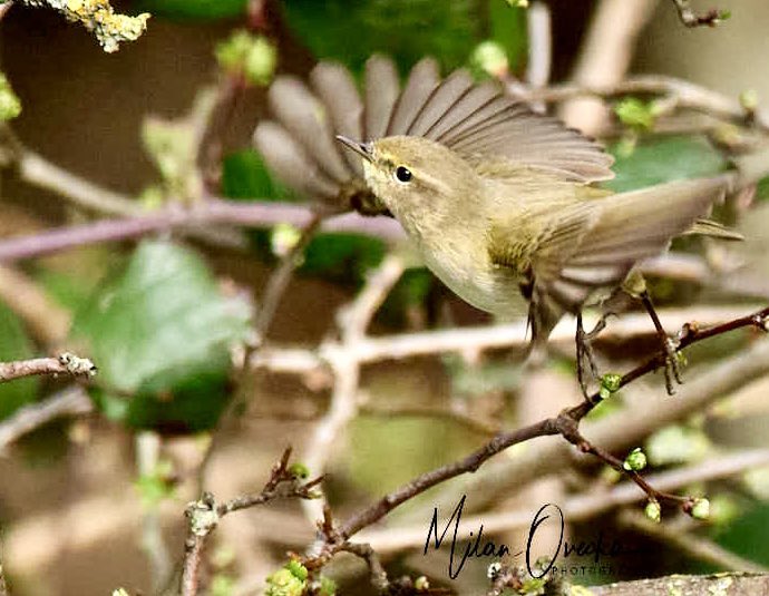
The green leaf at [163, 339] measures 2.0 in across.
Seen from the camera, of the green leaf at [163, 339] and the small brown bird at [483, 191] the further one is the green leaf.
